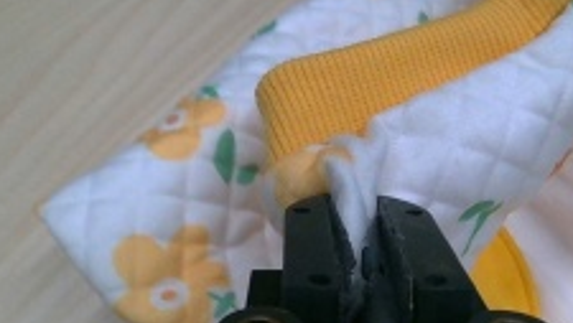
In this photo, does the spot at pixel (530, 293) lie less than 300 millimeters from the point the shot was taken from? Format: JSON
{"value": true}

camera to the spot at pixel (194, 29) distance pls
In millimeters, please. No need to be exact. Format: JSON
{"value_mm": 223}

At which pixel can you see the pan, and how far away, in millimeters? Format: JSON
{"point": null, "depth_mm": null}

Can the camera see the quilted cloth right now? Format: JSON
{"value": true}

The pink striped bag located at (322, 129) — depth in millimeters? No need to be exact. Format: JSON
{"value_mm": null}

